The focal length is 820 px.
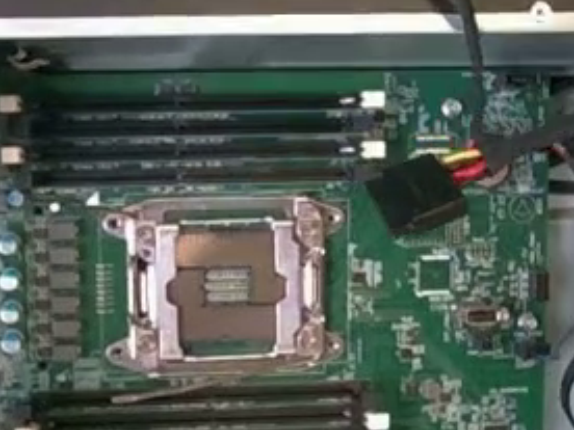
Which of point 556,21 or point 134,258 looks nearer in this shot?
point 556,21

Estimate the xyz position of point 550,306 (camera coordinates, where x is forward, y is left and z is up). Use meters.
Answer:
(0.391, -0.117, -0.042)

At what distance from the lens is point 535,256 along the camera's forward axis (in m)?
0.383

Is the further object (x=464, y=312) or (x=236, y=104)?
(x=464, y=312)

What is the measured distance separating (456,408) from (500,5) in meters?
0.218

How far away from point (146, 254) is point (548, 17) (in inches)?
7.50

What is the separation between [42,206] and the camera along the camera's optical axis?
33.7 centimetres

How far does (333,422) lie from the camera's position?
364 mm

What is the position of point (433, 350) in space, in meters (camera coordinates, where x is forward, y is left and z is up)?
(0.376, -0.063, -0.060)

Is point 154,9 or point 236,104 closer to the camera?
point 154,9

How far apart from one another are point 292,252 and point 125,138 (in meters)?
0.086

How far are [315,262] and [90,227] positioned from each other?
97 mm

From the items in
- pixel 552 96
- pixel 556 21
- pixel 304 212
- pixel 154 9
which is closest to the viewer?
pixel 154 9

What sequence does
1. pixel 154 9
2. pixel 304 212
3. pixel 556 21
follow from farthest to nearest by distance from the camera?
1. pixel 304 212
2. pixel 556 21
3. pixel 154 9

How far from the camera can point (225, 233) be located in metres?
0.352

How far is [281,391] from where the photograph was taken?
0.361 m

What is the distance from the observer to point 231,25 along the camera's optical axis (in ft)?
0.653

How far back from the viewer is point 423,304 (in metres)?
0.374

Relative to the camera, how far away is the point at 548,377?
39.0cm

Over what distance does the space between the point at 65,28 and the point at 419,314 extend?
231mm

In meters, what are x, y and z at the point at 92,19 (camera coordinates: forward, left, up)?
(0.192, 0.046, 0.047)

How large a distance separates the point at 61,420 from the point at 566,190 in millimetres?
248

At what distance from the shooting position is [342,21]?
0.671 ft
